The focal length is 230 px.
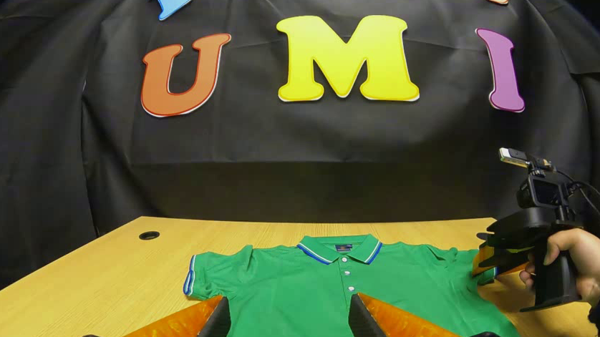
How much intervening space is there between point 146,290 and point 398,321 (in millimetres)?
370

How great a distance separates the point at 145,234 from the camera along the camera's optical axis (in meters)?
0.45

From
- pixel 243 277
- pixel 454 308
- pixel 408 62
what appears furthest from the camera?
pixel 408 62

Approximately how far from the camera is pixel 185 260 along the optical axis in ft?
1.18

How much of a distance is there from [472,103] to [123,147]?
39.61 inches

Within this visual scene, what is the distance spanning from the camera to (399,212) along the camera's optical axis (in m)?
0.54

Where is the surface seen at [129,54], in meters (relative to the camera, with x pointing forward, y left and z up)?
(0.526, 0.561, 0.469)

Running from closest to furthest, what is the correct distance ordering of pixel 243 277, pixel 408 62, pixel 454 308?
pixel 454 308 < pixel 243 277 < pixel 408 62

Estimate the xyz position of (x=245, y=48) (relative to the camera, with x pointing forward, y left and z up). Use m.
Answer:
(0.537, 0.143, 0.379)

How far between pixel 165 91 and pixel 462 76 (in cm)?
82.9

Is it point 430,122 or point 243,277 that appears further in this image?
point 430,122

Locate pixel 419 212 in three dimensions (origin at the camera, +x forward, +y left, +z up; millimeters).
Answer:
(538, -316, -122)

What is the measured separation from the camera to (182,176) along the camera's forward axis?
1.819 ft

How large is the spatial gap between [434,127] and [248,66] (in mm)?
496

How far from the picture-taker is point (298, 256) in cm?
38.4

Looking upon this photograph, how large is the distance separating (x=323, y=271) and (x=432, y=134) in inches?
17.40

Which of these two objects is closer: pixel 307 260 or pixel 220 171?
pixel 307 260

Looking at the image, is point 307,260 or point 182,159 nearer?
point 307,260

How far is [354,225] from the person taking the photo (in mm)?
533

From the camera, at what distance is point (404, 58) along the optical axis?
19.24 inches

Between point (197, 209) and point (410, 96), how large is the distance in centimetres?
64.4

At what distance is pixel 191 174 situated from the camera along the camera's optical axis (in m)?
0.55

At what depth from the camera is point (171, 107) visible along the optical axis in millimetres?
551
